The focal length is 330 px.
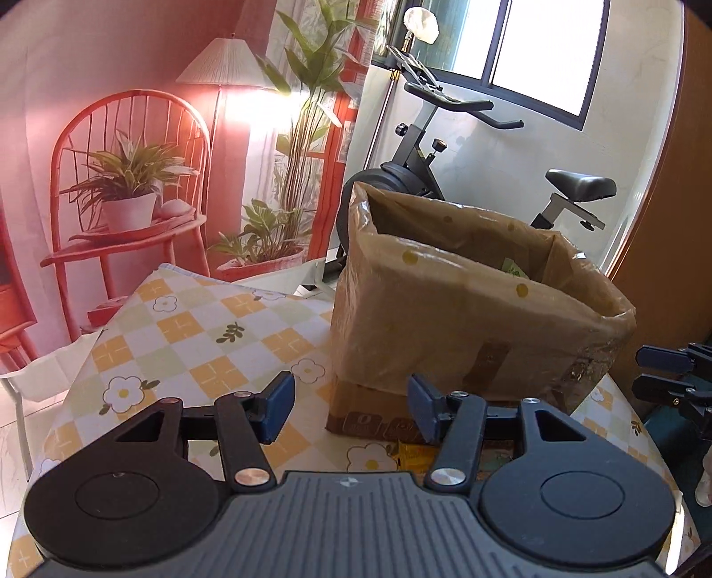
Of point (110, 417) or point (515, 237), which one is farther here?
point (515, 237)

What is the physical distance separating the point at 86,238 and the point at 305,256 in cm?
75.6

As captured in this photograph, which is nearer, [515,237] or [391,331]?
[391,331]

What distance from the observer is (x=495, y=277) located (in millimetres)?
222

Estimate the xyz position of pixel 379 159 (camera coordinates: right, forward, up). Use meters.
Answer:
(0.147, 1.540, 0.697)

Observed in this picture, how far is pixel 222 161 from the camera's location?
75.7 centimetres

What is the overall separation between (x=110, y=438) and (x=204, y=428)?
30 millimetres

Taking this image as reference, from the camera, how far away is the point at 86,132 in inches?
17.83

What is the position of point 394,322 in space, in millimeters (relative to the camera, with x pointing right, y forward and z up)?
(34, 251, -16)

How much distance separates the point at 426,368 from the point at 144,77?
2.455 ft

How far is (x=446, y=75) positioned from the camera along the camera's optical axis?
129.3 cm

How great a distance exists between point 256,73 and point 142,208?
433 millimetres

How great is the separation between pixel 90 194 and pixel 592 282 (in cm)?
91.3

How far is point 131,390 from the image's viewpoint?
1.060 feet

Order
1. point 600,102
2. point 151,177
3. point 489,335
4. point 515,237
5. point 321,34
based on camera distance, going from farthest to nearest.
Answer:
point 600,102 → point 321,34 → point 151,177 → point 515,237 → point 489,335

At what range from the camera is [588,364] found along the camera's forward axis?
0.889 ft

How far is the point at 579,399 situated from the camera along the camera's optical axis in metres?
0.304

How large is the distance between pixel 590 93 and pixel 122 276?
1734 millimetres

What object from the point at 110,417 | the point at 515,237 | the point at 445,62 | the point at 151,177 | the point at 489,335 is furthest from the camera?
the point at 445,62

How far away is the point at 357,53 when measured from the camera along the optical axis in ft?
2.662

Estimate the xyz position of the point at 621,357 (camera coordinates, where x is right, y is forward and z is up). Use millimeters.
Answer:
(618, 563, -129)

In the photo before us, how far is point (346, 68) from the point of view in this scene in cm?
82.7

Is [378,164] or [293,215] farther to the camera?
[378,164]
